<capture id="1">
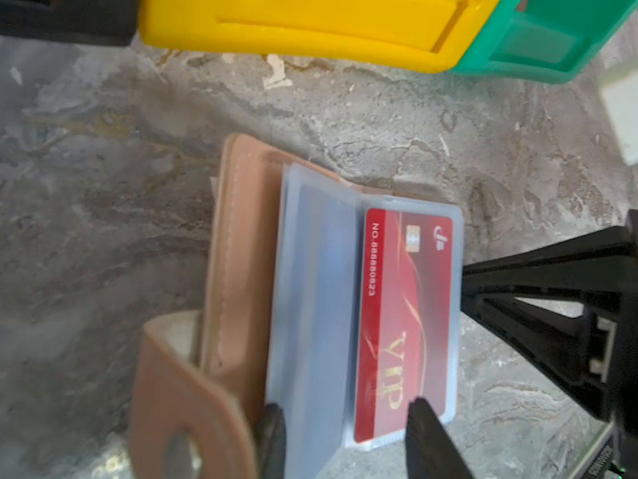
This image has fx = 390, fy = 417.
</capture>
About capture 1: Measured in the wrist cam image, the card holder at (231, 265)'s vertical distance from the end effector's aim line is 3.1 cm up.
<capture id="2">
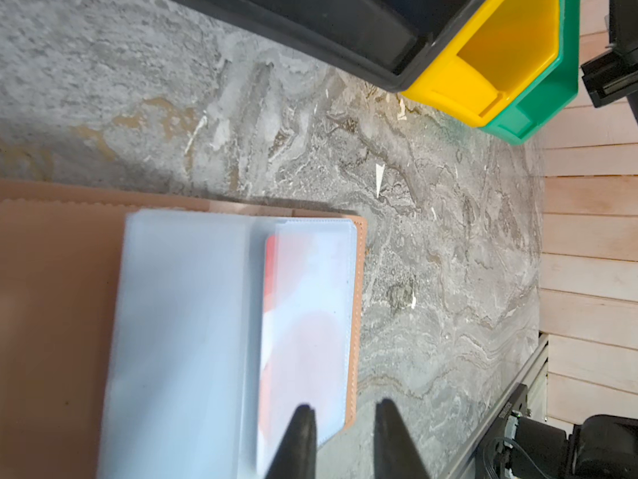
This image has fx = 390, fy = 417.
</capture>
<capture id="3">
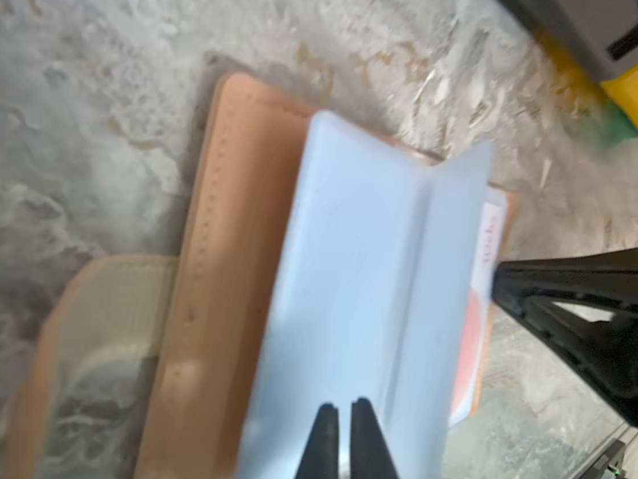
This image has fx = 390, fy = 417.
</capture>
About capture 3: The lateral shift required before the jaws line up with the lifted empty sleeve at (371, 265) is 0.8 cm to the right.
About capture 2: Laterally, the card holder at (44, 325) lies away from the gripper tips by 7.5 cm to the left.
